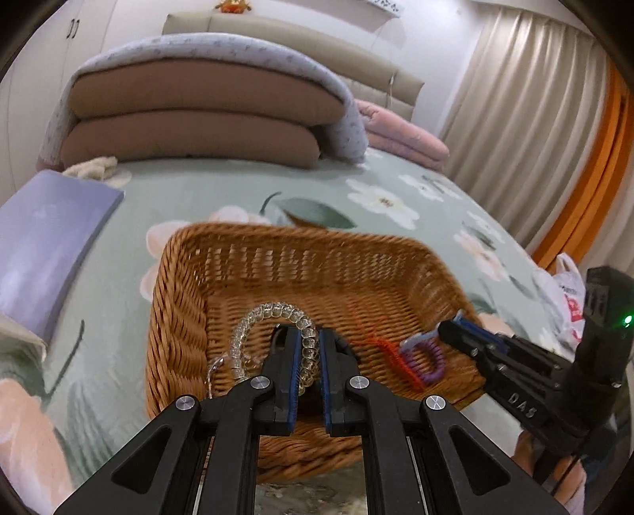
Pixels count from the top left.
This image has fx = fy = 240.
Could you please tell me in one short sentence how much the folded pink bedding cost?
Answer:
I'm sorry, but I can't tell its price from the photo.
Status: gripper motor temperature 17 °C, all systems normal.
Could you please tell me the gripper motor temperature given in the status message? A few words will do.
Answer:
It is 17 °C.
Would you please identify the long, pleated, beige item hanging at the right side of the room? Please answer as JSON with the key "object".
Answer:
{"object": "curtain"}
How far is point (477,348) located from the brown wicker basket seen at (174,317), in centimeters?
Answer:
about 20.0cm
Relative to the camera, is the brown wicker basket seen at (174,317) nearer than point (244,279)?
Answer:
yes
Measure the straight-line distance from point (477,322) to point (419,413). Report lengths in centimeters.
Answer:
about 20.4cm
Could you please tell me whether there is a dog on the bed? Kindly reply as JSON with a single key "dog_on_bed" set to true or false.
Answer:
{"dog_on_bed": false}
